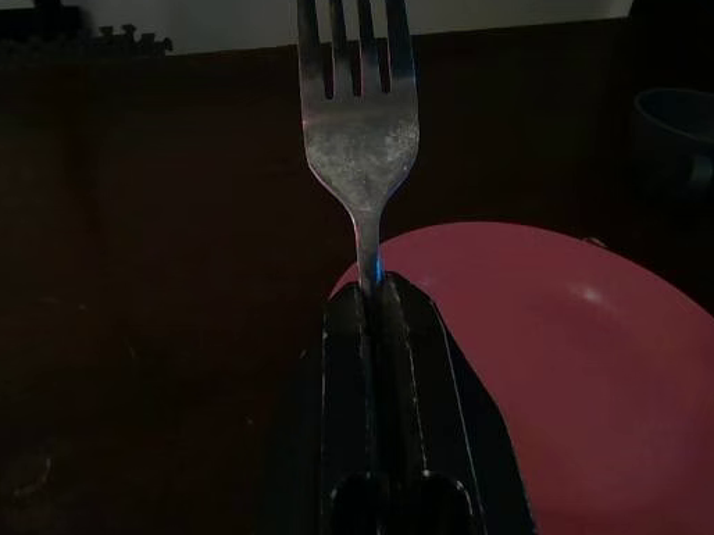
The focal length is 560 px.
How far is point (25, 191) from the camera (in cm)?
38.1
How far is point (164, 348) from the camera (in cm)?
27.3
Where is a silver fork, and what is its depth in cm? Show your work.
Location: (359, 127)
Edges: (302, 100), (416, 93)
Size in the image = √((416 - 302)² + (100 - 93)²) = 114 px
True size ≈ 2.5 cm
Distance from the camera = focal length × true size / size in the image = 560 × 2.5 / 114 = 12.3 cm
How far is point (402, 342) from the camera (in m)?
0.08
